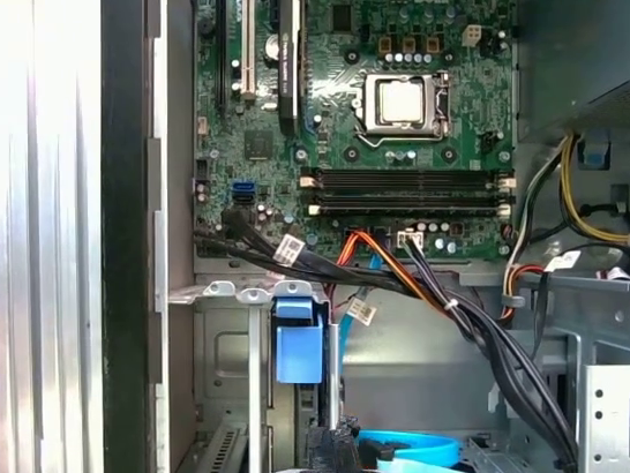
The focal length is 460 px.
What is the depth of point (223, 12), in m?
0.344
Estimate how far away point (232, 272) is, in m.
0.360
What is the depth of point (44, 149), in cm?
36.4
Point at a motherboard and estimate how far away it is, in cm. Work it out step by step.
Pixel: (353, 104)
Edges: (197, 122), (511, 122)
Size in the image = 511 - 197 = 314 px
Real size ≈ 24.3 cm
Depth = focal length · real size / size in the image = 460 · 24.3 / 314 = 35.6 cm
